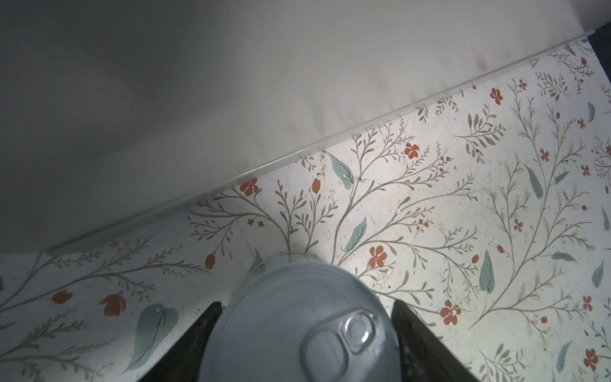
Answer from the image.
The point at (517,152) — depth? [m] Roughly 0.218m.
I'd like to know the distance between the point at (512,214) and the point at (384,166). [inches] Roughly 5.5in.
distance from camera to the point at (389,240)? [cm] Roughly 16.7cm.
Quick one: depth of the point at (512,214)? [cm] Roughly 20.3cm.
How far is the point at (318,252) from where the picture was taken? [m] Roughly 0.152m.
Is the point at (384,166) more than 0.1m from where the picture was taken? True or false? True.
